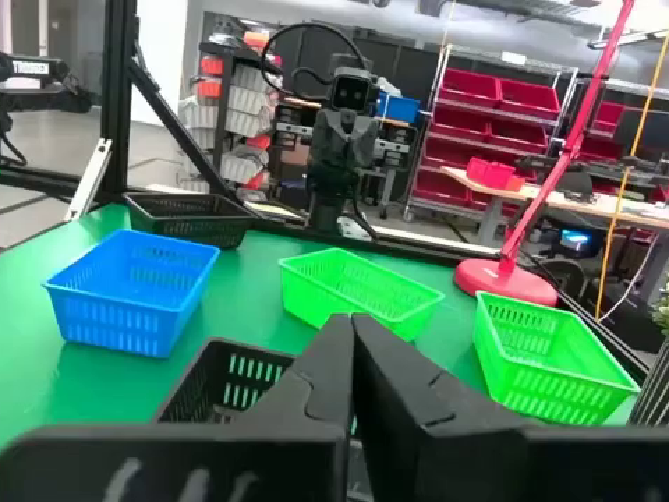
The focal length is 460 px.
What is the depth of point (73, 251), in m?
0.549
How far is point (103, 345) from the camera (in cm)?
37.4
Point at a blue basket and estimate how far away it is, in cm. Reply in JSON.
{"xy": [117, 321], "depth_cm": 35.9}
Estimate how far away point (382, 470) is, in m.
0.078
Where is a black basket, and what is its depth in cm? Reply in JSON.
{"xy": [201, 218], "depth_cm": 59.2}
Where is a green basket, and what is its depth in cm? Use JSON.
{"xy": [558, 378], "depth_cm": 37.4}
